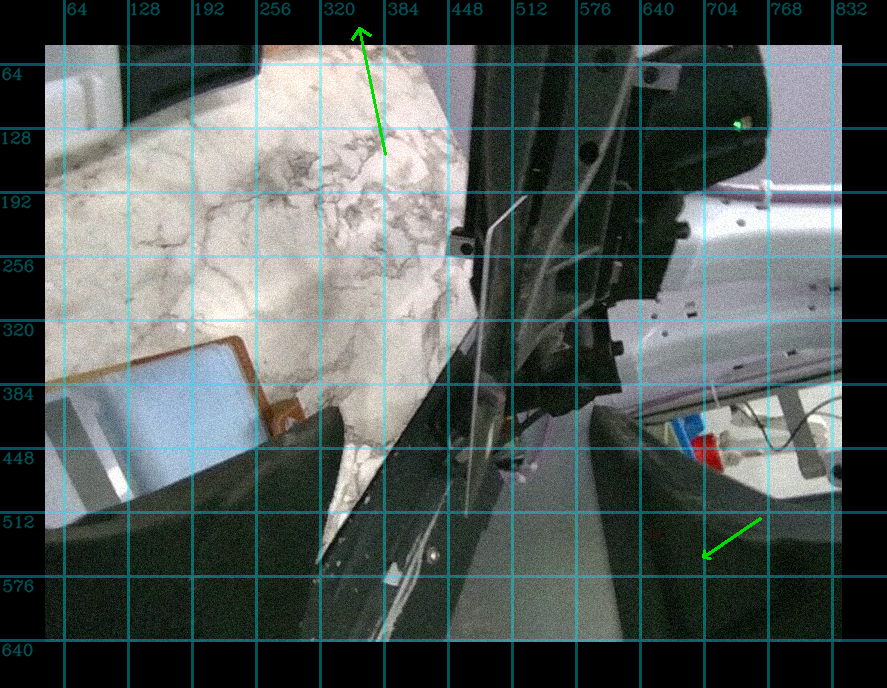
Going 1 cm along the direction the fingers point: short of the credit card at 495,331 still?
Yes
